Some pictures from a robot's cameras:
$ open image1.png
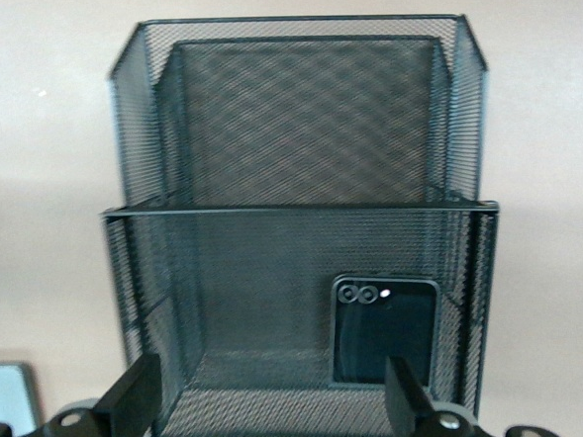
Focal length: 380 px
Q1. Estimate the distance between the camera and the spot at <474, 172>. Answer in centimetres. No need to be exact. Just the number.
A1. 26

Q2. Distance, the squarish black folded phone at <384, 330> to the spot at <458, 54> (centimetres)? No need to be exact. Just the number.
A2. 21

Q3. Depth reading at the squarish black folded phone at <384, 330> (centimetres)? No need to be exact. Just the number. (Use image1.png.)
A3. 26

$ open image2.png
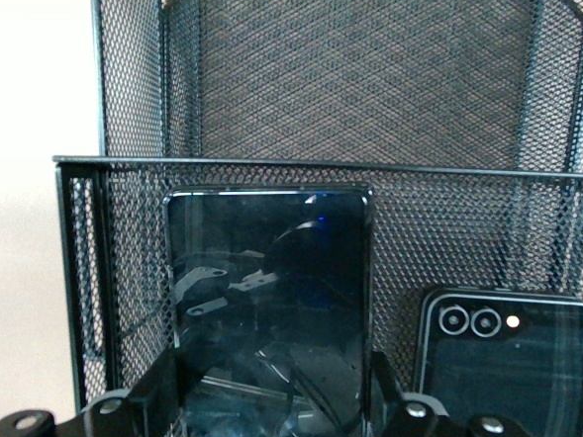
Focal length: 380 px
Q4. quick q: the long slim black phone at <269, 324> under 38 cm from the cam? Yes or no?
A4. Yes.

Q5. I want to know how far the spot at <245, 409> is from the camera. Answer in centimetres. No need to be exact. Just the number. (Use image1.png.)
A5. 33

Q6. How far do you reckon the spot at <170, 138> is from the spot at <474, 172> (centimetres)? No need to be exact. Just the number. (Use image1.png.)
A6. 25

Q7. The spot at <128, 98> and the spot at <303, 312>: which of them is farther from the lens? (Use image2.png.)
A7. spot at <128, 98>

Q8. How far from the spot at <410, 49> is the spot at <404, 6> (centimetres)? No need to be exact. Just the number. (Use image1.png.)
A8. 4

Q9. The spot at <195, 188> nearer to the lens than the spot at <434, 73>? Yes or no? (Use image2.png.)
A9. Yes.

